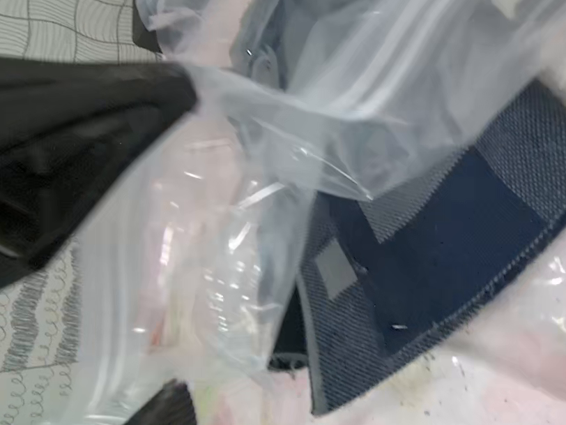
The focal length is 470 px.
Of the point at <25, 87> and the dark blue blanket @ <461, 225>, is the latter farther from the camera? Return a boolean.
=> true
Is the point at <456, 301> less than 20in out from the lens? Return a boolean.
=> true
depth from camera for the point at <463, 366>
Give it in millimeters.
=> roughly 249mm
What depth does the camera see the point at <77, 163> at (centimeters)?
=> roughly 17.4cm
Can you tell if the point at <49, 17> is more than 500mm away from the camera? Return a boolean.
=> true
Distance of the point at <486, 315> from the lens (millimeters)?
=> roughly 236mm
